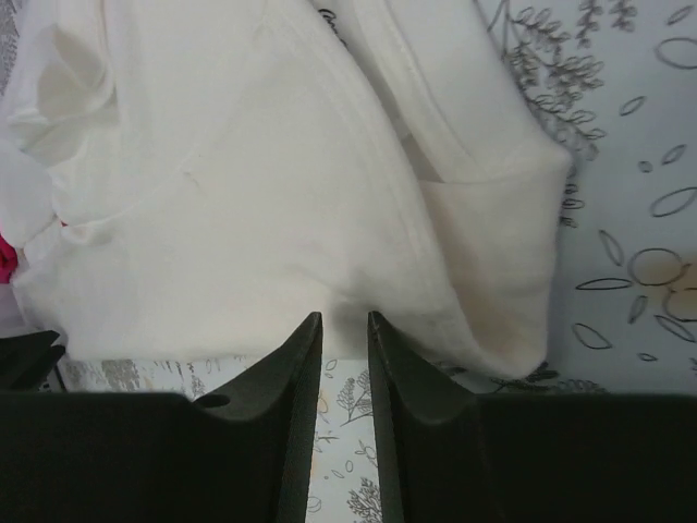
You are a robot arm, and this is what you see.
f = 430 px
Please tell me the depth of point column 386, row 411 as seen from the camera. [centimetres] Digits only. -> 9.3
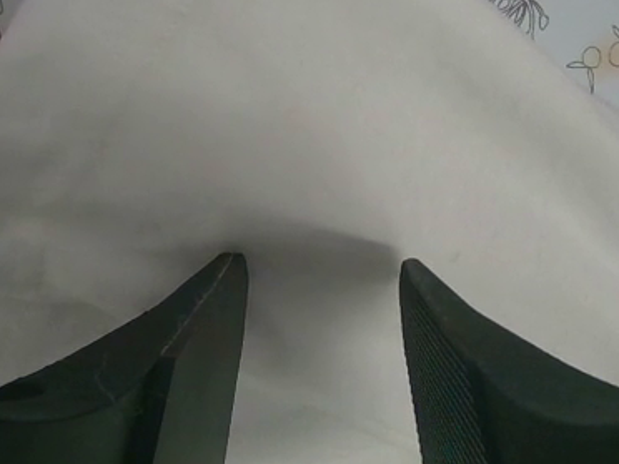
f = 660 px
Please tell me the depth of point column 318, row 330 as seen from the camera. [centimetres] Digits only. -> 16.1
